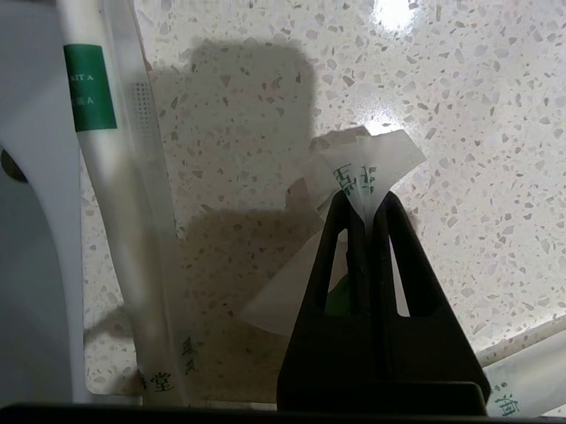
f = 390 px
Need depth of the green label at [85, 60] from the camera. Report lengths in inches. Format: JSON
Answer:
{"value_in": 5.1}
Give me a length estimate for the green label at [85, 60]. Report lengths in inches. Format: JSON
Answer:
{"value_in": 1.1}
